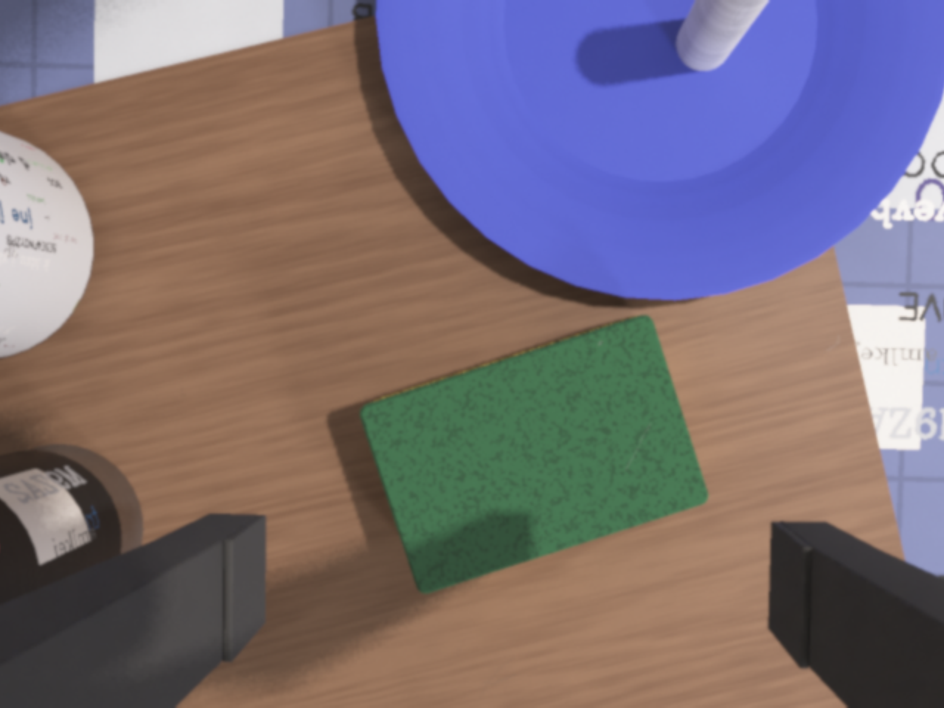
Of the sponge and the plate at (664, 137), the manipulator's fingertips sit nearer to the sponge.
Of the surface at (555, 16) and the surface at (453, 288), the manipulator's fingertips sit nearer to the surface at (453, 288).
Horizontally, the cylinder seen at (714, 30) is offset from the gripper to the right.
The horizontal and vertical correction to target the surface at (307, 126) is 7 centimeters left and 11 centimeters up.
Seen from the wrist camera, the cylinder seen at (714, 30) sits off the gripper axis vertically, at 13 centimeters up.
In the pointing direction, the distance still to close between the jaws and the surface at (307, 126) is 13 centimeters.
